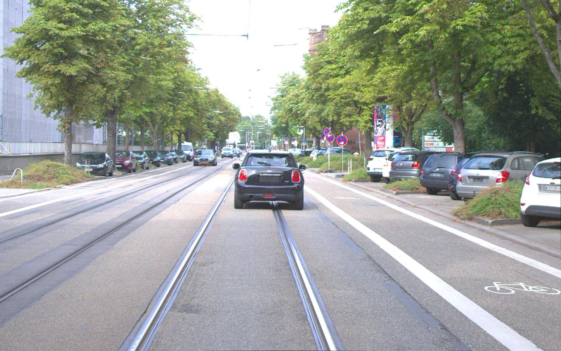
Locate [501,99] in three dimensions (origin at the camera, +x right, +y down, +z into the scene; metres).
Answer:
(9.30, -3.01, 41.80)

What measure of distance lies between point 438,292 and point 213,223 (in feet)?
29.9

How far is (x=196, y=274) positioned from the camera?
38.5 feet

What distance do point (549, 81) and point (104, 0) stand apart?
71.3 feet

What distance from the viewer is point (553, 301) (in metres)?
10.4

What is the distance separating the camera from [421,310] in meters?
9.52

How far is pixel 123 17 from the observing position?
4916 cm

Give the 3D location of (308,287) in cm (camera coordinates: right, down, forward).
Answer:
(33, 125, 1099)

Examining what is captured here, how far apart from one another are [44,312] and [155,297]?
3.93 ft

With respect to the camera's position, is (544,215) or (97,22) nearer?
(544,215)

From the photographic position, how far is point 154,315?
9.06 m

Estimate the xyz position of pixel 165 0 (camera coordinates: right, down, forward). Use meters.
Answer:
(-6.75, -10.14, 59.72)

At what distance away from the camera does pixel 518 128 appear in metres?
43.8

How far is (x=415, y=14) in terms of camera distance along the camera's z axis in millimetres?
36031

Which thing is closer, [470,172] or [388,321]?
[388,321]

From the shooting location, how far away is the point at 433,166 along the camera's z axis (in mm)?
33493

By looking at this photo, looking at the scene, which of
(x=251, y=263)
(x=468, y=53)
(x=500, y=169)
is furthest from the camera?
(x=468, y=53)

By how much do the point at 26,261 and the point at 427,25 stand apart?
31009 mm

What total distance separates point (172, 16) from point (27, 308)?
51615 millimetres

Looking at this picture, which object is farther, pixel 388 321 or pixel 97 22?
pixel 97 22

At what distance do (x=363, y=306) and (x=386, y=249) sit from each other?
5477mm

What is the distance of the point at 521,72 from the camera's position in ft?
139

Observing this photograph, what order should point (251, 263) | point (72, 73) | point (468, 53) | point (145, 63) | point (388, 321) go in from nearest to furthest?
point (388, 321), point (251, 263), point (468, 53), point (72, 73), point (145, 63)
